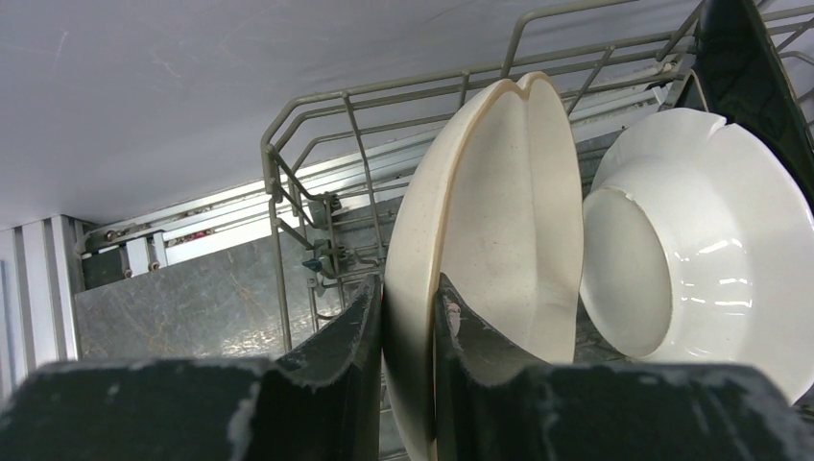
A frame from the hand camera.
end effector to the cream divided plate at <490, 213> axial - 2.5 inches
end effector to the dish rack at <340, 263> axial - 6.3 inches
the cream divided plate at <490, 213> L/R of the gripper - Right
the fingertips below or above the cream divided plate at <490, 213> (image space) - Below
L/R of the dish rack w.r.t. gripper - Left
